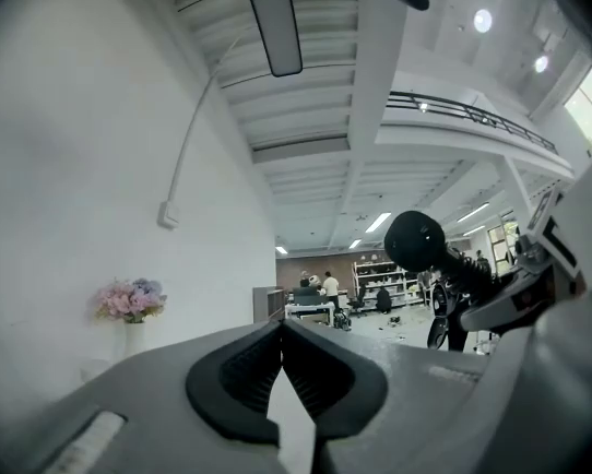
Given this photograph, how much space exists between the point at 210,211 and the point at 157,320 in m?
0.656

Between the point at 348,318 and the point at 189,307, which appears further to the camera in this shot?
the point at 348,318

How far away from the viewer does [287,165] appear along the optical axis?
1.932m

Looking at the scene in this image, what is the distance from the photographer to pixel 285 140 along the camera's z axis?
69.08 inches

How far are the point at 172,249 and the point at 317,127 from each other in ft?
5.876

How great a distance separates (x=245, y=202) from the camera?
1.496 m

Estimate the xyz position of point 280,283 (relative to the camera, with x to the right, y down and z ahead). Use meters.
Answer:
(-0.503, 1.507, 5.188)

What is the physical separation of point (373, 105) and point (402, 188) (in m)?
2.278

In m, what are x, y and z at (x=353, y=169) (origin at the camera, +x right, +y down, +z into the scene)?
(0.780, -0.904, 2.095)

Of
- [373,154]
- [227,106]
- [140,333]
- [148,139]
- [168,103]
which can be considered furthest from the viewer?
[373,154]

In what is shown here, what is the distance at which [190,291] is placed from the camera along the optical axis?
66.2 centimetres

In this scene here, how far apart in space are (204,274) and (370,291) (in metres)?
5.418

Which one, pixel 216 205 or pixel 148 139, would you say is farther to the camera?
pixel 216 205

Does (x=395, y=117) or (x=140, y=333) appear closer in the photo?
(x=140, y=333)

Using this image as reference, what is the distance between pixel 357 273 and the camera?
16.435 ft

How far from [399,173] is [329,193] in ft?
4.175

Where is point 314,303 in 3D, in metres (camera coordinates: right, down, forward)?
(0.472, 1.675, 4.004)

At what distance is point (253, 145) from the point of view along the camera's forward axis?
1769 mm

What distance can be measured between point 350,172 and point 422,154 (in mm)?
980

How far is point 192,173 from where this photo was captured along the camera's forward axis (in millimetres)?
747

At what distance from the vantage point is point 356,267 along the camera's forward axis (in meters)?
4.924

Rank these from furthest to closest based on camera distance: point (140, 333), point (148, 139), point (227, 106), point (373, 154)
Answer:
point (373, 154), point (227, 106), point (148, 139), point (140, 333)

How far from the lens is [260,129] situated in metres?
1.568
